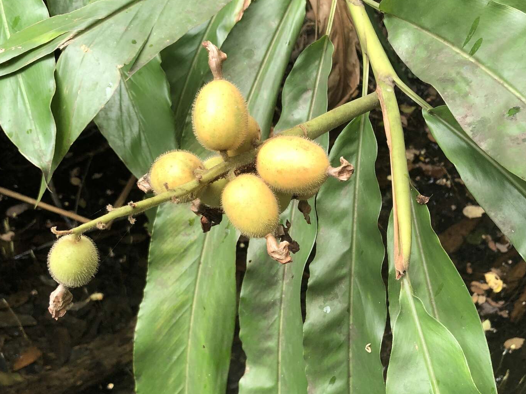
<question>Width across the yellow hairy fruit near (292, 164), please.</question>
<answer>0.027 m</answer>
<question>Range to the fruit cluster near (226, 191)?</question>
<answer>0.295 m</answer>
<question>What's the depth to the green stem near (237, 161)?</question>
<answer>0.309 m</answer>
